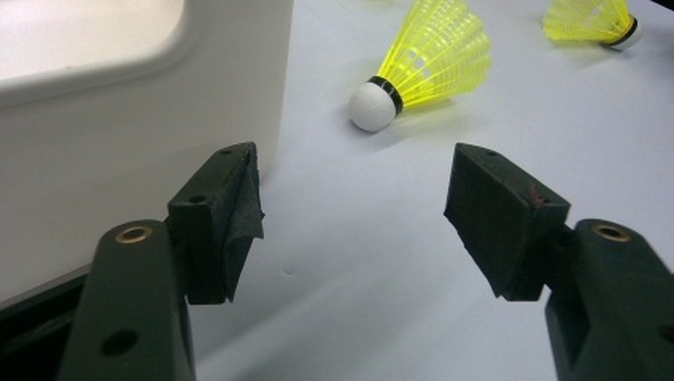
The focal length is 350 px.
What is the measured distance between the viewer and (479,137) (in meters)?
0.22

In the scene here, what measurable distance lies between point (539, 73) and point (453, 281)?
0.715 ft

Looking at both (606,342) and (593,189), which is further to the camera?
(593,189)

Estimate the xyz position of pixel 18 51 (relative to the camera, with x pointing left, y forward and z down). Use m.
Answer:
(0.174, 0.187, -0.076)

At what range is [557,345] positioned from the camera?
0.233 ft

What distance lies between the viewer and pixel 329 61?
0.786ft

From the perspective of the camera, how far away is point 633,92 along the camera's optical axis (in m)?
0.29

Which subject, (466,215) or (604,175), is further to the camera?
(604,175)

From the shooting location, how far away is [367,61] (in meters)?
0.25

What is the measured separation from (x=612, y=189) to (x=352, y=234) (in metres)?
0.17

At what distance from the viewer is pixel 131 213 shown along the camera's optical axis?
11.9 centimetres

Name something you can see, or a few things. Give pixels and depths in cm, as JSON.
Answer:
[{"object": "yellow shuttlecock", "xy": [429, 67], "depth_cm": 19.0}]

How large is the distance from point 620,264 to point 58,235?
14.6cm

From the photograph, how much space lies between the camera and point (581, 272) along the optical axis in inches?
2.58

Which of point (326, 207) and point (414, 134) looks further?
point (414, 134)

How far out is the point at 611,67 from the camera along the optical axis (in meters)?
0.31

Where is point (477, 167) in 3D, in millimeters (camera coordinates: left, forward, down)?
(-38, 94, -6)

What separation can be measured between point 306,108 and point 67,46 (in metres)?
0.14
